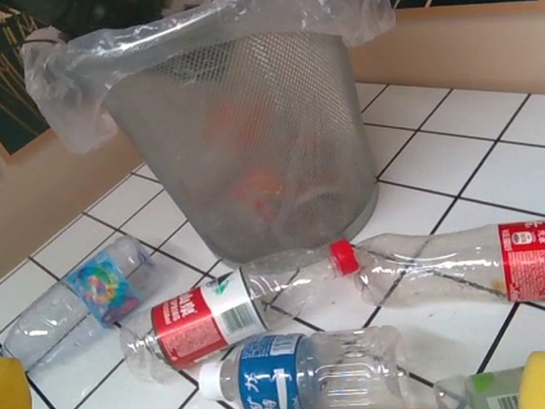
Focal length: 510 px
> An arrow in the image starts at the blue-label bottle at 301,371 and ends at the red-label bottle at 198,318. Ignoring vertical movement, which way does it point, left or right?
Left
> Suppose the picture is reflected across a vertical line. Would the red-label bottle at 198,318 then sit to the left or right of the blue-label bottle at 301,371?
Right
